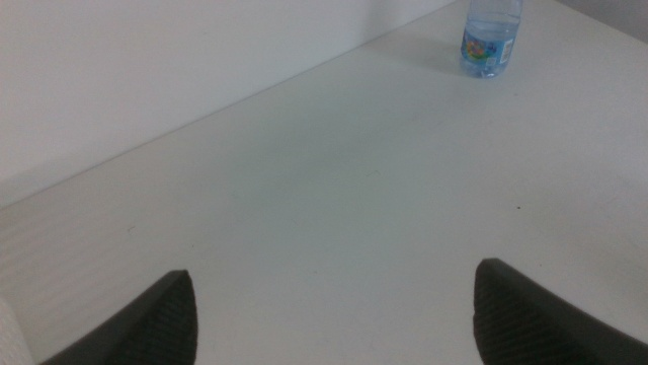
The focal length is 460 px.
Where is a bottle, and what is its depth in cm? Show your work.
Pixel: (493, 16)
Edge pixels: (464, 31), (513, 42)
Apparent size = sqrt((513 - 464)**2 + (42 - 31)**2) = 50 px
Real size ~ 6.2 cm
Depth = focal length * real size / apparent size = 460 * 6.2 / 50 = 57.0 cm
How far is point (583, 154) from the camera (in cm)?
51.9
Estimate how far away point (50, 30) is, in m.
0.445
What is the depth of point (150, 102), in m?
0.555
